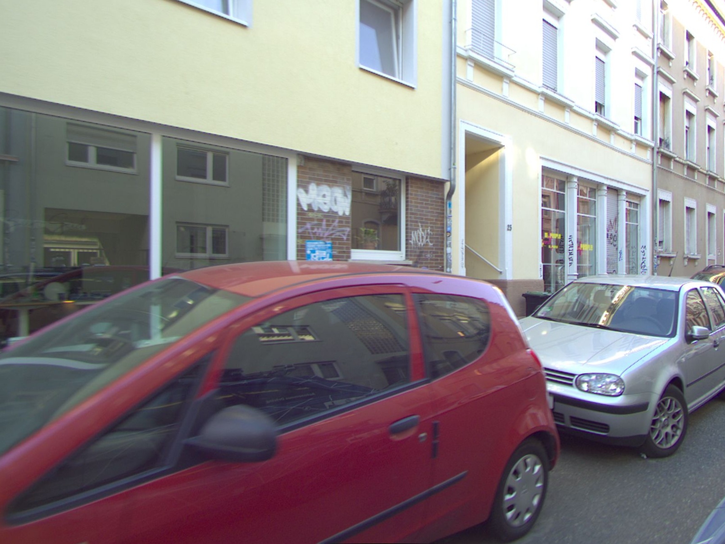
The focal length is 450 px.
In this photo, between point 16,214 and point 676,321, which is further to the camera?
point 16,214

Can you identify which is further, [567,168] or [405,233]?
[567,168]

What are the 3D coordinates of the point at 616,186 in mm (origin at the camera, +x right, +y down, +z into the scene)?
(7175, -2323, 12356)

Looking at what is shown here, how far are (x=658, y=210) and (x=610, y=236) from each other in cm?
309

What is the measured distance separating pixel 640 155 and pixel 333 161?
433 inches

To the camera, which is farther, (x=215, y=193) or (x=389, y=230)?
(x=215, y=193)

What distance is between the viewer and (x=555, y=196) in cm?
1336

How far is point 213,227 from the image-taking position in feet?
31.3

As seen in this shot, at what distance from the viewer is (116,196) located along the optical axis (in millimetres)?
9751

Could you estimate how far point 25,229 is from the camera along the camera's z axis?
29.1 ft

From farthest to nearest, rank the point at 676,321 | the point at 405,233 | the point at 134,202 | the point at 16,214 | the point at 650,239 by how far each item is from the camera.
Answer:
1. the point at 650,239
2. the point at 134,202
3. the point at 16,214
4. the point at 405,233
5. the point at 676,321

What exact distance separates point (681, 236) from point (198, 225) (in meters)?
15.5

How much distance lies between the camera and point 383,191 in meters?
9.03

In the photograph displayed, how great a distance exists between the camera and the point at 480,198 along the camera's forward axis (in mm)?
9493

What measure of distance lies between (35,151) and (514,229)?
854cm

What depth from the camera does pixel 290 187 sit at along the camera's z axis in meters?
5.99

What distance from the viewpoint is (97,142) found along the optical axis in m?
6.76

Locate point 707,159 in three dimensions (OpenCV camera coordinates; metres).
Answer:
(13.35, -4.20, 16.73)

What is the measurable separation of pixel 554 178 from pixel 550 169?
882 mm

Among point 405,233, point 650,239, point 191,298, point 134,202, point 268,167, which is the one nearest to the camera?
point 191,298

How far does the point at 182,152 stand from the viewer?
7.35 m

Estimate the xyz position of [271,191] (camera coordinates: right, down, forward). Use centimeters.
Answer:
(-133, -114, 667)

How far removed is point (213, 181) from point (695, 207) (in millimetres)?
16901
